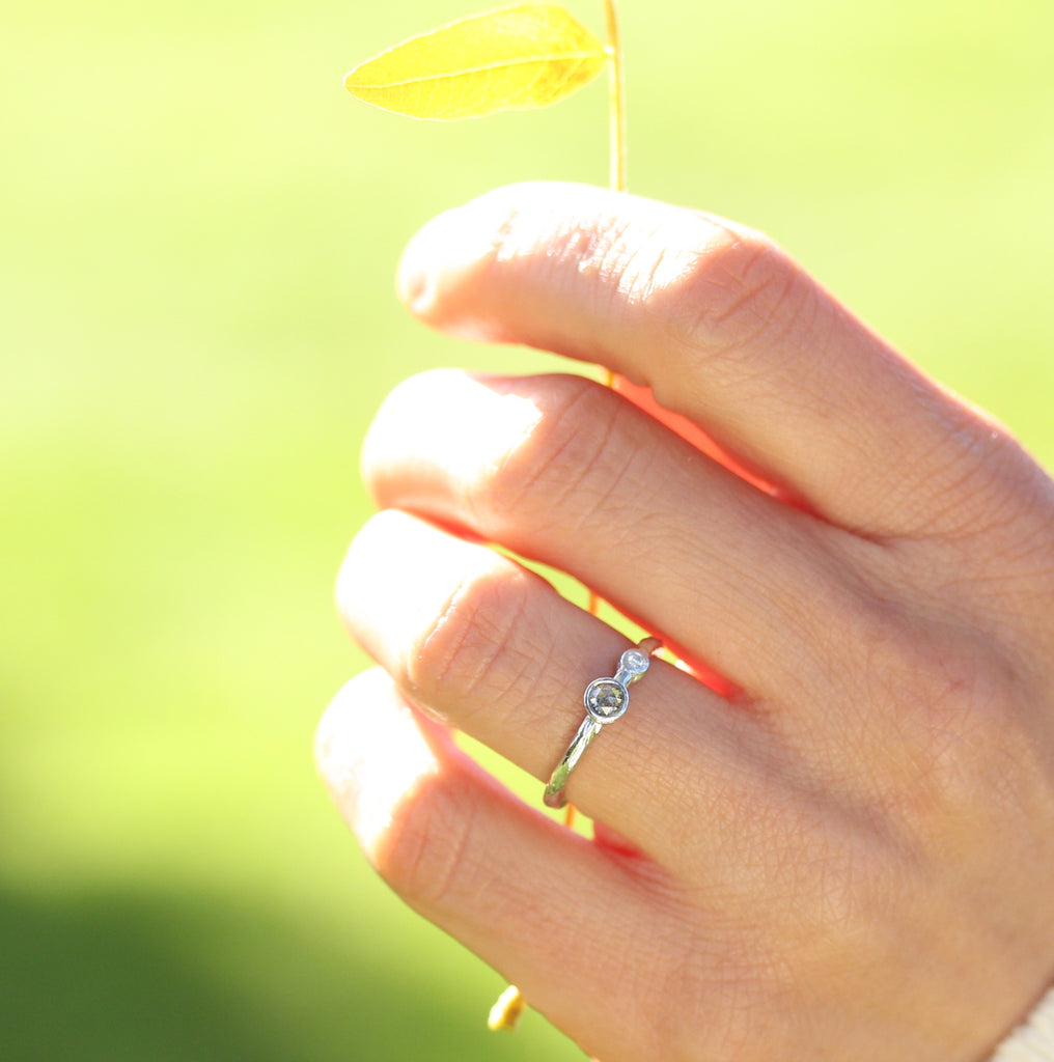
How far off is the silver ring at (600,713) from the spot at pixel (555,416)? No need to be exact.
3 cm
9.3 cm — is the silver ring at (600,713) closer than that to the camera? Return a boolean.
false
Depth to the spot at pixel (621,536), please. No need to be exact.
21 cm
